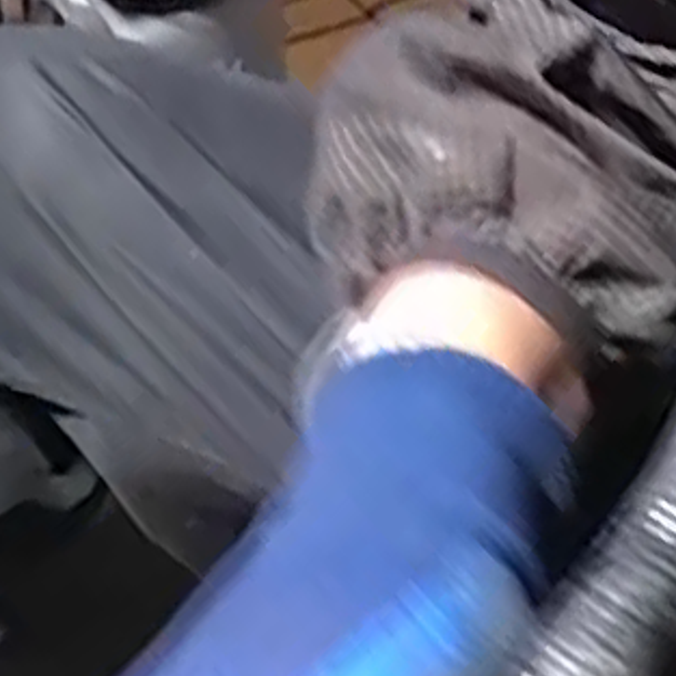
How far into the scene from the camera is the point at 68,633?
0.707 metres

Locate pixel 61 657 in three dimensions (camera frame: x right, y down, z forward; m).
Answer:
(-0.148, 0.170, 0.709)

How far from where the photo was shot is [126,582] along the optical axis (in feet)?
2.381

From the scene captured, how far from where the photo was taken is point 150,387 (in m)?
0.426

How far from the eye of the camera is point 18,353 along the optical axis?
442 millimetres

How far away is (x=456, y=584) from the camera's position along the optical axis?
22.2cm

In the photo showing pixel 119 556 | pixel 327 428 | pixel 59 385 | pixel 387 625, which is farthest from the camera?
pixel 119 556

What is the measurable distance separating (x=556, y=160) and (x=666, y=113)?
0.047 meters

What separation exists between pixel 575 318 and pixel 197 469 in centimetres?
18.5

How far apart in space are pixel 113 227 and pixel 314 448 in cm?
17.8

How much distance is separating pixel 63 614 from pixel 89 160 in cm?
35.2

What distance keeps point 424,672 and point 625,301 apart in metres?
0.118

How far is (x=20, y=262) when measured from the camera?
417 millimetres

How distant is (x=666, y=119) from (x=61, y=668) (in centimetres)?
50.8

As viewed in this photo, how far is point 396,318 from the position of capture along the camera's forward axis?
11.29 inches

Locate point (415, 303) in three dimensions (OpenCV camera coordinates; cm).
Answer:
(1.8, -0.8, 28.7)

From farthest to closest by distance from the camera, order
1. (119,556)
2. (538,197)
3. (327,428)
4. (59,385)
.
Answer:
(119,556)
(59,385)
(538,197)
(327,428)

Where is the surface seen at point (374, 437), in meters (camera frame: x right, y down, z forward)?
(0.007, 0.019, 0.249)

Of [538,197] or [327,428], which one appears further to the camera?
[538,197]

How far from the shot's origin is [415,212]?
299 mm

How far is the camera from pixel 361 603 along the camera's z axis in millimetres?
218

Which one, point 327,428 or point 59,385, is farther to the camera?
point 59,385

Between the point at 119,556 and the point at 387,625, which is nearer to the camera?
the point at 387,625
